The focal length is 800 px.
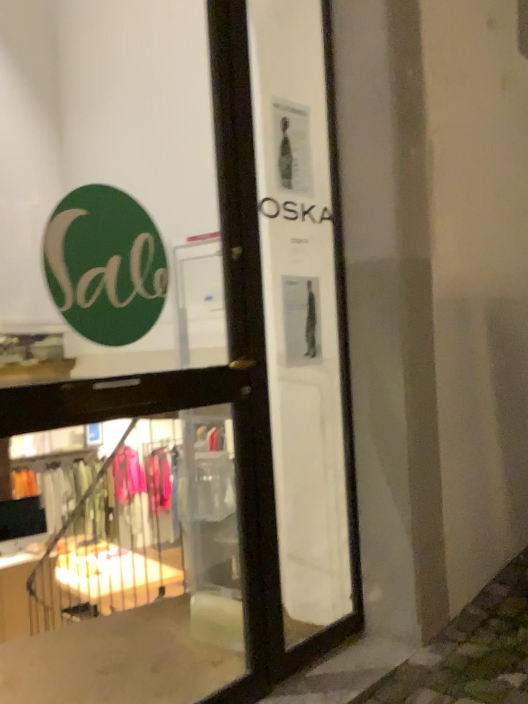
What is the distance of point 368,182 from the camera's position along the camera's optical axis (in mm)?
2665

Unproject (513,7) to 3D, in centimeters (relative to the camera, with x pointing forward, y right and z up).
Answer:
(340, 105, 145)

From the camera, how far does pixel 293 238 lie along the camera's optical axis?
2.99 m

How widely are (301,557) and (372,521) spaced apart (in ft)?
1.24

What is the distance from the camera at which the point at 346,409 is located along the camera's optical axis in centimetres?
276

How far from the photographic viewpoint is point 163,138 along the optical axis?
4067mm

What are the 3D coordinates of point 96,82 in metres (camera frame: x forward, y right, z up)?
(4.53, -0.94, 1.52)

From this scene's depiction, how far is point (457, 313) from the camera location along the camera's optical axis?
2.94 metres

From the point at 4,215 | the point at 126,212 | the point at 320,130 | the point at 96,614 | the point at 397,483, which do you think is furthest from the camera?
the point at 4,215

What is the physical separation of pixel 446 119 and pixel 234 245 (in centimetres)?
100

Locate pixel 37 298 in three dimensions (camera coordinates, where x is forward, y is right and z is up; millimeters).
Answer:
(4776, -1355, 322)

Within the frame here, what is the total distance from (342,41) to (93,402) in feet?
5.17

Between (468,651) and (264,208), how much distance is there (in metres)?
1.72

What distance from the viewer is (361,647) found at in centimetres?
262

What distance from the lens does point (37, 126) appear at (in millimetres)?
4807

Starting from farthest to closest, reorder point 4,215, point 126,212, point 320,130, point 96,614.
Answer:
point 4,215
point 96,614
point 320,130
point 126,212

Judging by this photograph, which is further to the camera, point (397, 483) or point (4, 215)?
point (4, 215)

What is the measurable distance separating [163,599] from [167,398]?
4.91ft

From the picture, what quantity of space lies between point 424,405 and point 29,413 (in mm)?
1441

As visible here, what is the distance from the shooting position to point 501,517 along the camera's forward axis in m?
3.24

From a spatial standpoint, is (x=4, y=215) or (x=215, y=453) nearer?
(x=215, y=453)

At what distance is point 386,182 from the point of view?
2623 millimetres
